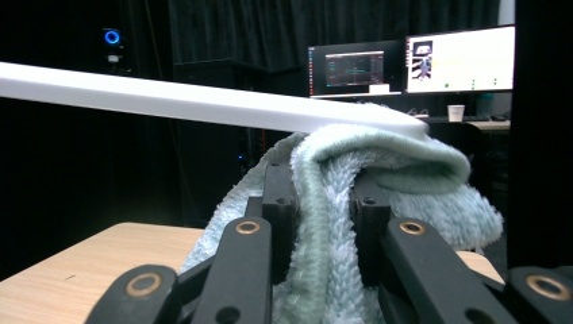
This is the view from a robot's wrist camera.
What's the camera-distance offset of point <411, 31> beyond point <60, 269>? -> 139 cm
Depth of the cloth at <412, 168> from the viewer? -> 11 cm
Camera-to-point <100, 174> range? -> 147 cm
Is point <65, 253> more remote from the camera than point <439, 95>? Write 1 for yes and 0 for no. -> 0
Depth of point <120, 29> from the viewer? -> 145 cm
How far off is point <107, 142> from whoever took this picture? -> 149 cm
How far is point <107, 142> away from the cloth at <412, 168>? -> 169 cm
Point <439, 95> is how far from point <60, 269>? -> 186 cm
